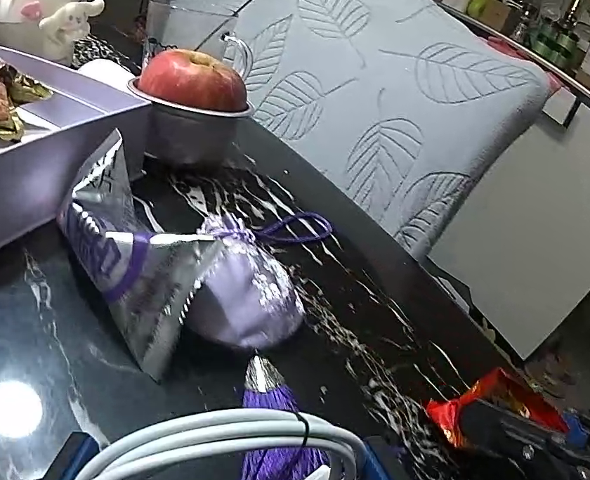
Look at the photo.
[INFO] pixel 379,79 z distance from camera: 50.4 cm
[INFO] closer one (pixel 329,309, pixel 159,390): pixel 159,390
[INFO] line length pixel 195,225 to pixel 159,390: 12.6 cm
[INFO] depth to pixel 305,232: 30.9 cm
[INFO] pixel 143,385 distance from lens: 17.1 cm
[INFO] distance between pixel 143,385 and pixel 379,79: 45.8 cm
